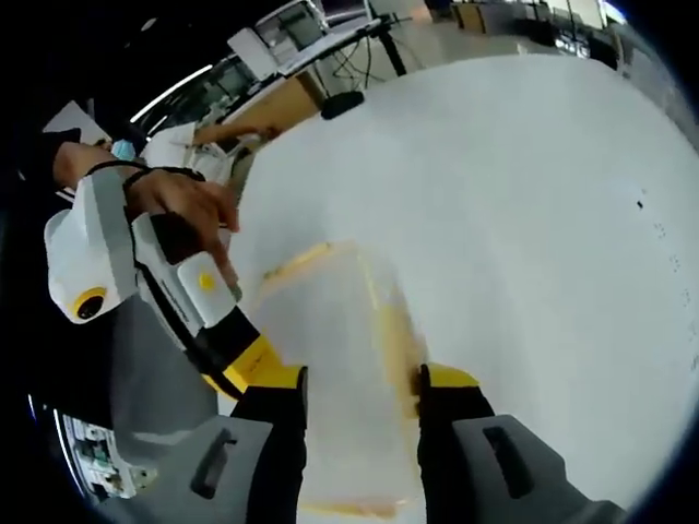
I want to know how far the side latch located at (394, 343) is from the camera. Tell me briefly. Roughly 18.0 cm from the viewpoint.
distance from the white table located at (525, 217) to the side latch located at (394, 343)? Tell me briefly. About 16.3 cm.
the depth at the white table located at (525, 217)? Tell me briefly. Estimated at 16.8 cm.
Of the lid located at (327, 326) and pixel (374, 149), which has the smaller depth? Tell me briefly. Going with the lid located at (327, 326).
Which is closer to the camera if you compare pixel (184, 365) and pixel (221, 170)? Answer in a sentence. Pixel (184, 365) is nearer.
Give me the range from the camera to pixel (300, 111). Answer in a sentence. I'd say 142.4 cm.
